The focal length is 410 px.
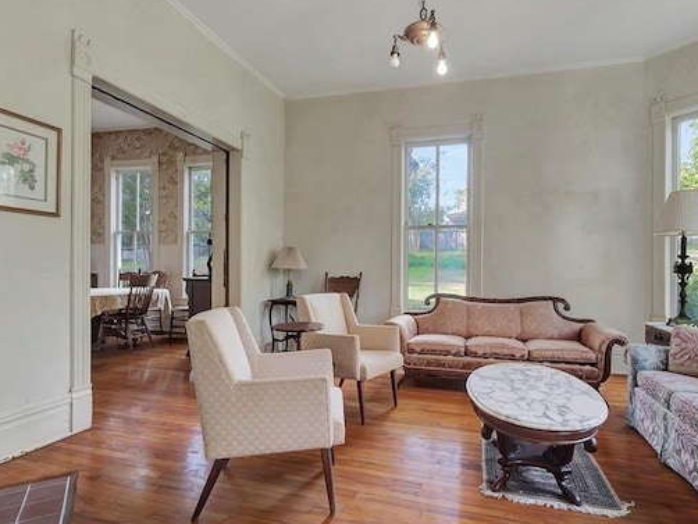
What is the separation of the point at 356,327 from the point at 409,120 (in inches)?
107

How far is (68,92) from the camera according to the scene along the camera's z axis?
107 inches

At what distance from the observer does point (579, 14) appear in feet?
11.0

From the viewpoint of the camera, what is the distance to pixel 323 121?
5.21 metres

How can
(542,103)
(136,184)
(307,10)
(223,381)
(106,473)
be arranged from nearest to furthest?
(223,381), (106,473), (307,10), (542,103), (136,184)

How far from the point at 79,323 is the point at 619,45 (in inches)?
206

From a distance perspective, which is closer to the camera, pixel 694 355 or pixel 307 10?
pixel 694 355

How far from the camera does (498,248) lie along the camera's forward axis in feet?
14.8

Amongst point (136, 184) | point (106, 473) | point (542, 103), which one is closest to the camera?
point (106, 473)

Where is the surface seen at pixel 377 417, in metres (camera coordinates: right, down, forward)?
(0.22, 1.16, 3.03)

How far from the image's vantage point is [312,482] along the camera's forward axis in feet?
7.05

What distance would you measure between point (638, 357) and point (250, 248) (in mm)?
3785

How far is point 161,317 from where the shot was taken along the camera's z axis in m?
6.33

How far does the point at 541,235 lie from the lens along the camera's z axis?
435cm

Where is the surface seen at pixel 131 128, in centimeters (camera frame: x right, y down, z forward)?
(-338, -209, 657)

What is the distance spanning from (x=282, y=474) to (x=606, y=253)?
3.85 meters

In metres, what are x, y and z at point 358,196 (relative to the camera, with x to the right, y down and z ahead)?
(0.13, -0.82, 5.06)

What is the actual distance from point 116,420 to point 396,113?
13.6 ft

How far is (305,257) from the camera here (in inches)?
209

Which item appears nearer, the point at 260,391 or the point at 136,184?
the point at 260,391

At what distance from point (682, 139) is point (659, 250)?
1.12m

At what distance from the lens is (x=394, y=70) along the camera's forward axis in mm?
4526

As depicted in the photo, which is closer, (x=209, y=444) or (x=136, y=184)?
(x=209, y=444)
